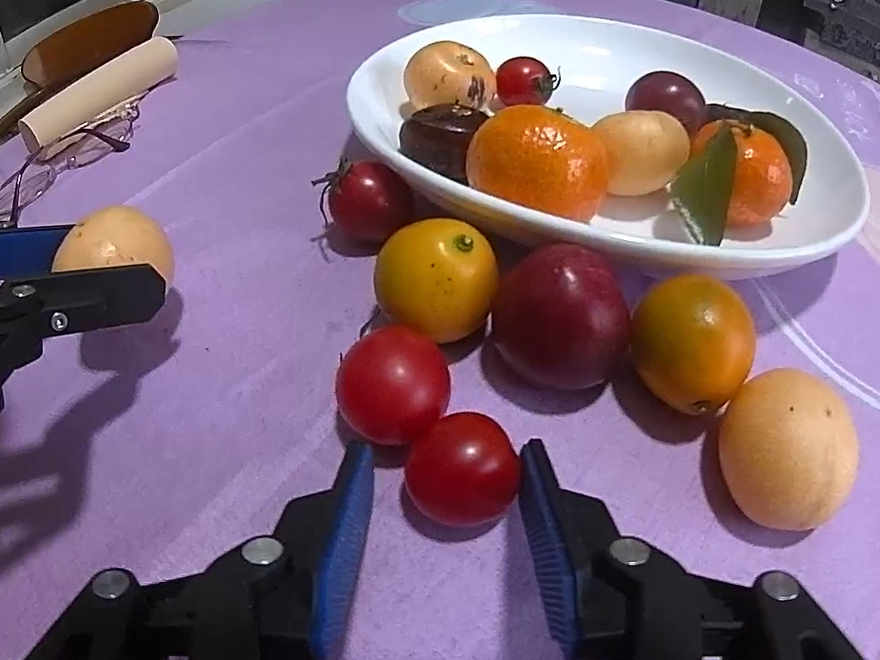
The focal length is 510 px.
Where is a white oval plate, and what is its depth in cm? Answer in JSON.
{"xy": [858, 214], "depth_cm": 14.8}
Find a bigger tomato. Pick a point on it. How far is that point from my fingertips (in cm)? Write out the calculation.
Where the fingertips would meet: at (447, 470), depth ≈ 12.9 cm
Bigger tomato: at (393, 385), depth ≈ 12.3 cm
Ahead = object depth - fingertip depth = 12.3 - 12.9 = -0.6 cm
Right of the fingertips ≈ -1.3 cm
Down from the fingertips ≈ -2.3 cm
Total distance = √(ahead² + right² + down²) = √((-0.6)² + (-1.3)² + (-2.3)²) = 2.7 cm
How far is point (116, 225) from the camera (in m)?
0.138
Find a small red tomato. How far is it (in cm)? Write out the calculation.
Position in the image: (461, 468)
Edge pixels: (462, 411), (462, 528)
Size in pixels = 528 - 411 = 117 px
True size ≈ 2.8 cm
Distance from the camera = focal length · true size / size in pixels = 510 · 2.8 / 117 = 12.2 cm
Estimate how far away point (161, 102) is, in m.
0.324
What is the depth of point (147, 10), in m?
0.764
